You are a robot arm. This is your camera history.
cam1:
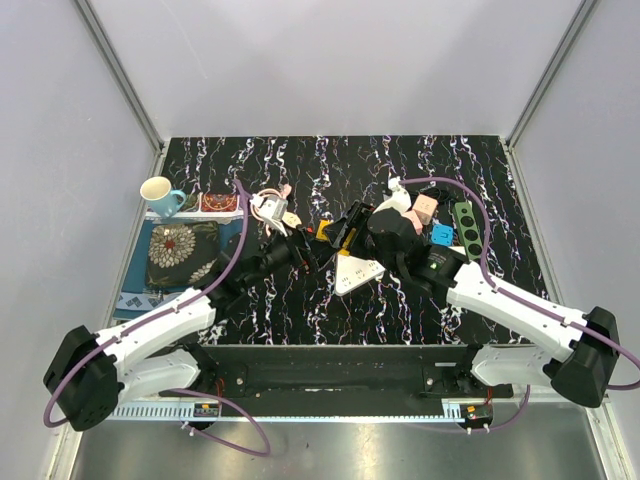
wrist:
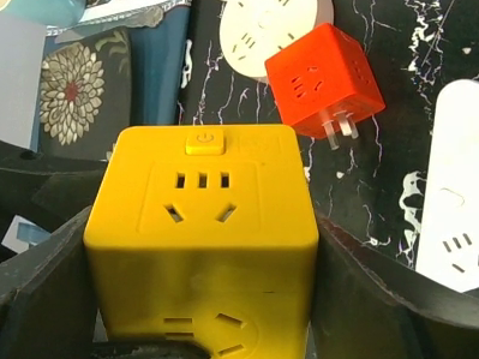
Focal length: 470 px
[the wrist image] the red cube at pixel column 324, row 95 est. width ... 7.7 cm
